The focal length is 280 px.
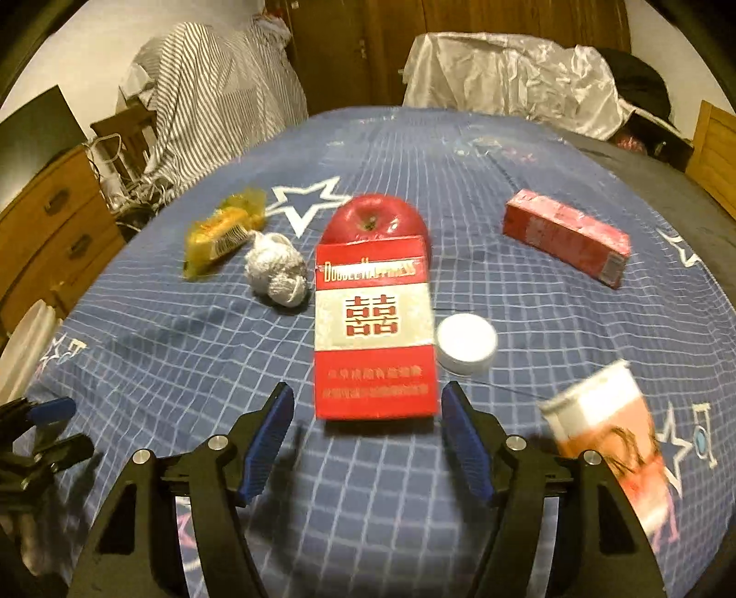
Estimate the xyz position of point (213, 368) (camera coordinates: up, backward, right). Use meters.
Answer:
(-0.034, -0.164, -0.101)

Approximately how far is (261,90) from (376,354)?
5.905ft

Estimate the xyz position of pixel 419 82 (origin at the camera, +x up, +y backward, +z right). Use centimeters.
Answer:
(108.2, -96.5, 23.7)

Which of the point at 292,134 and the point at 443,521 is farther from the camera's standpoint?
the point at 292,134

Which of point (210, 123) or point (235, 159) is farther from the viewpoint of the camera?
point (210, 123)

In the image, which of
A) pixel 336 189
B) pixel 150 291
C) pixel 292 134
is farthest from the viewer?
pixel 292 134

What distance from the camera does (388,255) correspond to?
0.135 metres

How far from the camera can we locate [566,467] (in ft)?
0.209

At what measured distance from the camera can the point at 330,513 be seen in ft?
0.343

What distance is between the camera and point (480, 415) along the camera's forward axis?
3.51 inches

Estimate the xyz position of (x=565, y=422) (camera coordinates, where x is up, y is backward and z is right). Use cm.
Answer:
(-4.6, -9.3, 8.4)

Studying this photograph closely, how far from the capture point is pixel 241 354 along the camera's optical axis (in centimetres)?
16.9

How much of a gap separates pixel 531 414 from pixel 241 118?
1.582m

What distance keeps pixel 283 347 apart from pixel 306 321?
0.082ft

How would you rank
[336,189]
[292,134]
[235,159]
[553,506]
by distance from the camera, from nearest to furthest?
[553,506] → [336,189] → [235,159] → [292,134]

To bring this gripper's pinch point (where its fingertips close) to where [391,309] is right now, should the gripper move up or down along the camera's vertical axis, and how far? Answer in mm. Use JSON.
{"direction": "up", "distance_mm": 40}

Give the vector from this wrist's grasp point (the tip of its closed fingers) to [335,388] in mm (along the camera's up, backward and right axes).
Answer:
(5, 9, -15)

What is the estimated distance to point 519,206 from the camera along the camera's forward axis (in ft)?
0.747

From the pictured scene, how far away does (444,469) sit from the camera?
11.7 centimetres

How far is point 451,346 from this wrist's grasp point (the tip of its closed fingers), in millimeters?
58

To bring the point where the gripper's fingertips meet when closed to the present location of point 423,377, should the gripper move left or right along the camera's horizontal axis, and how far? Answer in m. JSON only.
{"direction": "right", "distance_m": 0.022}

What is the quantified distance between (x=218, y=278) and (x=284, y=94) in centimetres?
193.1

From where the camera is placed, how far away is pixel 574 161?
444mm

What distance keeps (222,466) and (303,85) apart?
2.620 meters

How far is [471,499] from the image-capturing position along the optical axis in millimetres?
104

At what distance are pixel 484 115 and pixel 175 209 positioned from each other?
995 mm
